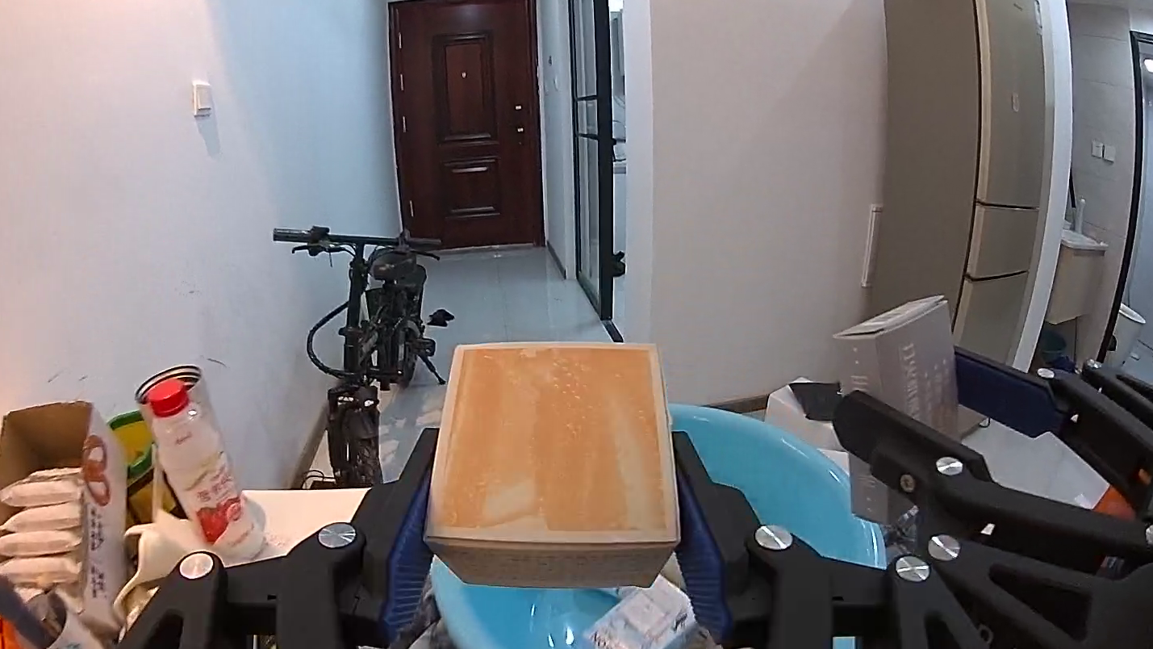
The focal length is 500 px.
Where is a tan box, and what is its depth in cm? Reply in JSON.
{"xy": [553, 486], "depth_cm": 9.1}
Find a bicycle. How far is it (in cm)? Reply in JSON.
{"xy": [401, 332], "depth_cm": 177.8}
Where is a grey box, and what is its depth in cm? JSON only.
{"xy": [899, 354], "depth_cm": 11.3}
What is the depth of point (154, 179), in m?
0.791
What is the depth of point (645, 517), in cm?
8.6
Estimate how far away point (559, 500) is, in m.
0.089
